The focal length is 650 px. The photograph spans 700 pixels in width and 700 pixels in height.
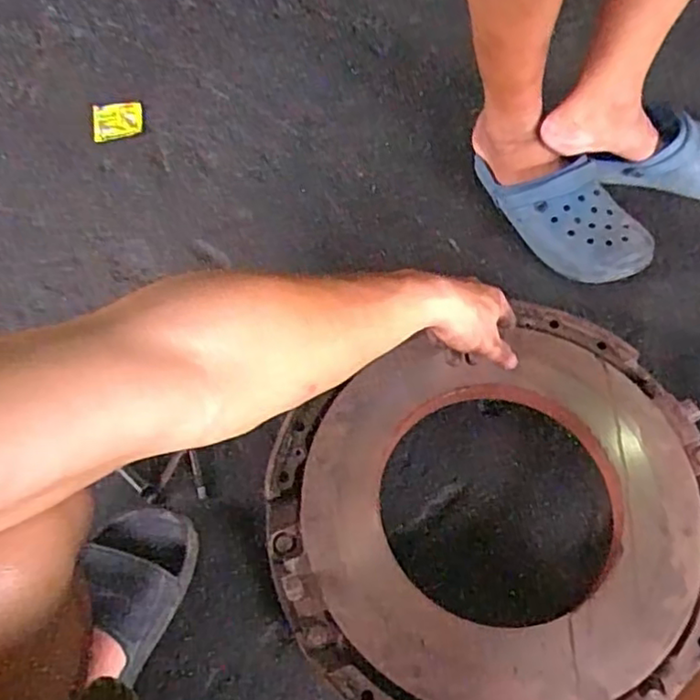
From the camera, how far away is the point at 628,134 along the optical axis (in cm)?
78.4

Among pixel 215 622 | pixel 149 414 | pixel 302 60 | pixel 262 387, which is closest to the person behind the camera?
pixel 149 414

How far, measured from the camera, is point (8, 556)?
0.872 ft

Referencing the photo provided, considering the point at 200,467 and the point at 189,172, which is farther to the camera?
the point at 189,172

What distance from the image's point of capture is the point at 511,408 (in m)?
0.709

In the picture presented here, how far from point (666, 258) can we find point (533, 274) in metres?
0.174

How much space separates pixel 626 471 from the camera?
2.167ft

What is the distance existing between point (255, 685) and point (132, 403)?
46.0cm

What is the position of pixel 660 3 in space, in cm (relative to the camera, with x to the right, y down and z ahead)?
(31.9, -35.6, 67.0)

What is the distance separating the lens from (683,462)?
0.648m

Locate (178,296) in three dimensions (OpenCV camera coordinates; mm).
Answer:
(-81, -25, 313)

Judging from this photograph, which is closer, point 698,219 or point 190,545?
point 190,545

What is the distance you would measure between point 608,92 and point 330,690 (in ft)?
2.315

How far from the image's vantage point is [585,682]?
559 mm

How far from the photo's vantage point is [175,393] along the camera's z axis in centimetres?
29.6

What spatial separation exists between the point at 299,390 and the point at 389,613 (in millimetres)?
336

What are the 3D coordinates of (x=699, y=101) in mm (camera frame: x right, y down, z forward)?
(506, -360, 937)

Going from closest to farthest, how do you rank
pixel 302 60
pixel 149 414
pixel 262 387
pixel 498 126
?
pixel 149 414
pixel 262 387
pixel 498 126
pixel 302 60

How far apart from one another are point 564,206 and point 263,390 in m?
0.588

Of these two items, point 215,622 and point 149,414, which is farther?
point 215,622

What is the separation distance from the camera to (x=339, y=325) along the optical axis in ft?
1.266

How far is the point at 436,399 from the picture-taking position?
712mm

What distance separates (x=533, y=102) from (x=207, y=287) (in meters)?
0.577
